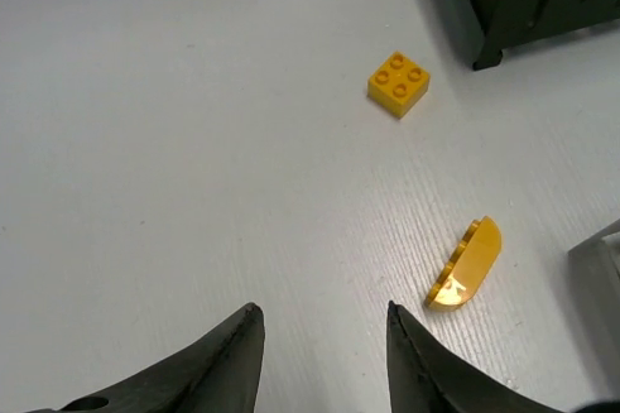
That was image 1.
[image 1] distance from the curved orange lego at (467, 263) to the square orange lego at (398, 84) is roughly 13.5 centimeters
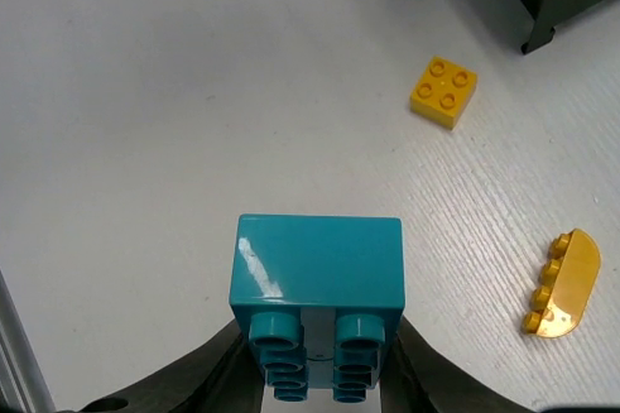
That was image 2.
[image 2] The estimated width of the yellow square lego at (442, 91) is 3.2 centimeters.
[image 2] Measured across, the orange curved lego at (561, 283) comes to 2.9 centimeters.
